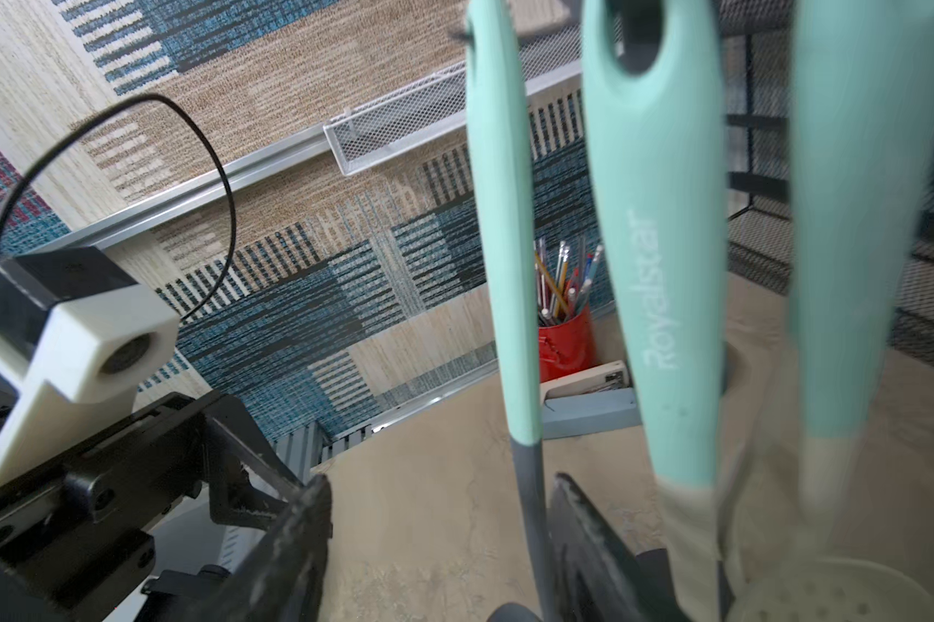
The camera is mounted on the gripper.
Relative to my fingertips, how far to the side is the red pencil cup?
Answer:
right: 150 mm
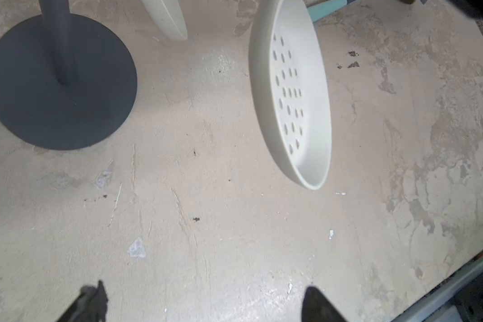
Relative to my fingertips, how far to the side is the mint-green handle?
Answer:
right: 180 mm
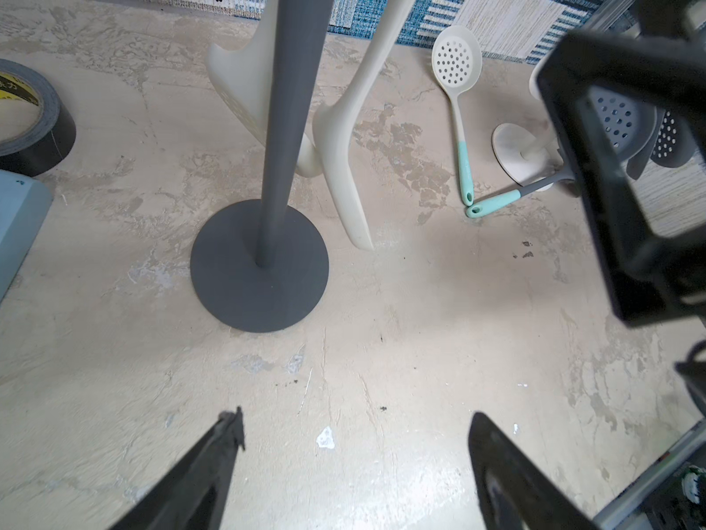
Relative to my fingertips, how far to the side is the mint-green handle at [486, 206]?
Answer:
right: 194 mm
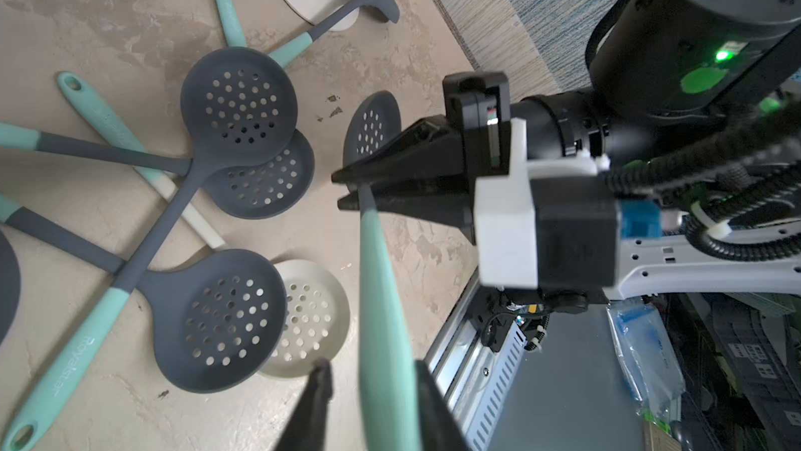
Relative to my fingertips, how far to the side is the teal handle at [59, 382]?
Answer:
left: 204 mm
